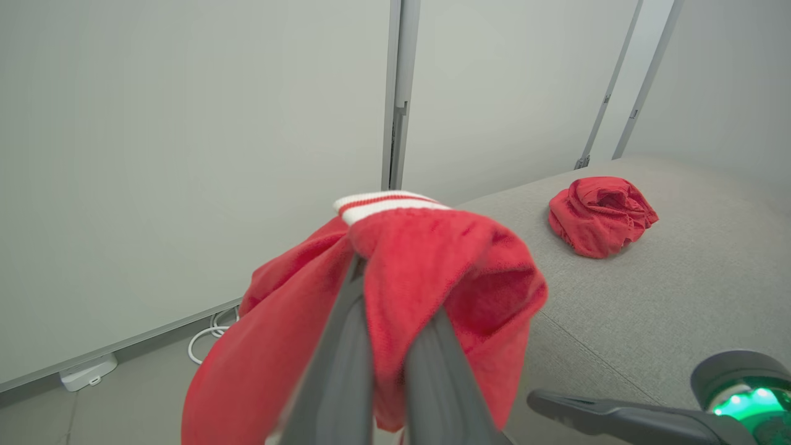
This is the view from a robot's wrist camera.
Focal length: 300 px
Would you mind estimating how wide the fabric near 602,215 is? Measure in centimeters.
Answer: approx. 13.5 cm
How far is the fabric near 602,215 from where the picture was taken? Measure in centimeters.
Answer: approx. 43.9 cm
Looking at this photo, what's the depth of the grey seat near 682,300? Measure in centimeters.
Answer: approx. 37.9 cm
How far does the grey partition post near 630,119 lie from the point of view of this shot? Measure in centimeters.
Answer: approx. 127.3 cm
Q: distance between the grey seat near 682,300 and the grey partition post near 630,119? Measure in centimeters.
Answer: approx. 121.4 cm
